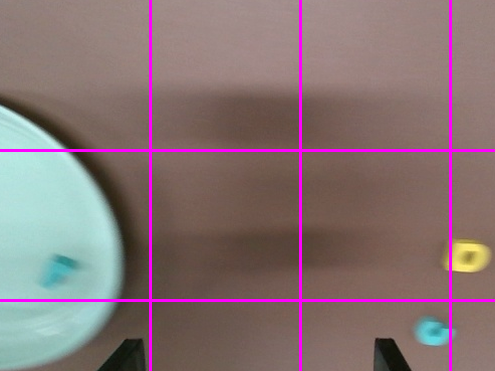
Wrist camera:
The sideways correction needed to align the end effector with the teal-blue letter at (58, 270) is 14.6 cm to the left.
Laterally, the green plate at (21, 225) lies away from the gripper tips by 16.7 cm to the left.
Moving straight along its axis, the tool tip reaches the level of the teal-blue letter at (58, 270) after 10.3 cm.
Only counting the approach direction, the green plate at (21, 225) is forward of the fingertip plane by 9.8 cm.
